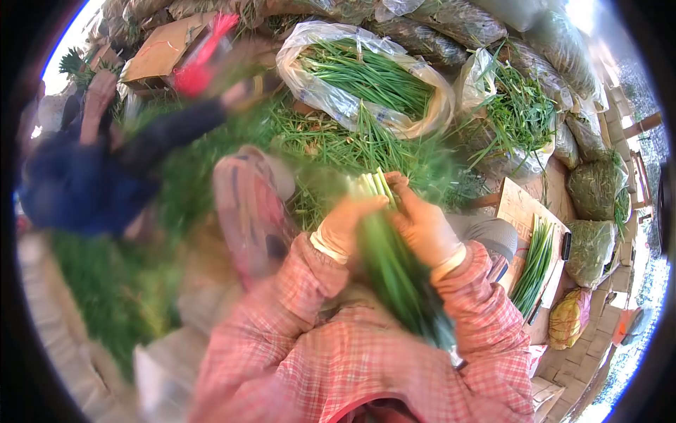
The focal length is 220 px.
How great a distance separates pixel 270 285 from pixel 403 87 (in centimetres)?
72.6

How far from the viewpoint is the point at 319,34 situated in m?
0.51

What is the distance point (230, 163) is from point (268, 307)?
0.22 metres

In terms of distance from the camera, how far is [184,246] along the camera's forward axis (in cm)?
66.9

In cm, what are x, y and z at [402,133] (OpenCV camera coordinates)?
(17.8, -24.7, 63.2)

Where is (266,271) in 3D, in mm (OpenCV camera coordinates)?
(-130, 98, 331)

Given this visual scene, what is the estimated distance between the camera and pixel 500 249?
13.24 inches

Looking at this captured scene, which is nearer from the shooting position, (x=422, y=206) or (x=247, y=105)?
(x=422, y=206)

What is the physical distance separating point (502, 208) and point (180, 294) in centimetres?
114.4

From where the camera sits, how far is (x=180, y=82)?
0.52 meters

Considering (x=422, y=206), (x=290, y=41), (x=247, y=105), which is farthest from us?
(x=247, y=105)

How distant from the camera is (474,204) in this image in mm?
706

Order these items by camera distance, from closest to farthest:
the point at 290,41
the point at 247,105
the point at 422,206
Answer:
the point at 422,206
the point at 290,41
the point at 247,105

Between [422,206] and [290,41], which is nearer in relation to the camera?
[422,206]

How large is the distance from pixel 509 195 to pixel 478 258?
1.357ft

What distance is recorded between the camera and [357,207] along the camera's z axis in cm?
27.9

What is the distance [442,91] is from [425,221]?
58.4 cm

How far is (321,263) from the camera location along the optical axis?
28.0 cm

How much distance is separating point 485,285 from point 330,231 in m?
0.23

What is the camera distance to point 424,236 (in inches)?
9.74

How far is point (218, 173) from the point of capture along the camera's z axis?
0.30 meters

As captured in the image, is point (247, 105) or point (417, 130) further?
point (247, 105)

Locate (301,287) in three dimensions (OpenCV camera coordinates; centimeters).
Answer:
(-6.0, 10.2, 27.6)
